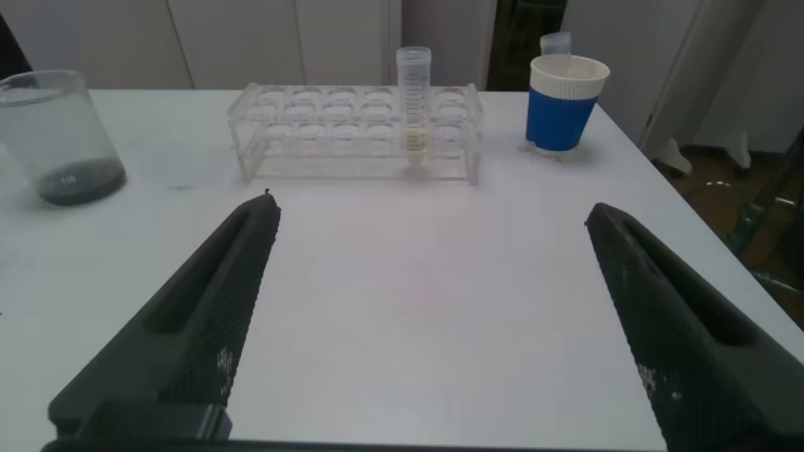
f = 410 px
Input: Quick check: is the blue-and-white paper cup narrow enough for fingers that open to 20 centimeters? (yes/no)
Output: Yes.
Input: If the tall graduated tube seen at [415, 58] marks the destination, how far should the blue-and-white paper cup seen at [562, 123] travel left/right, up/down and forward/back as the camera sees it?
Output: Left: 15.7 centimeters, up: 3.9 centimeters and back: 7.0 centimeters.
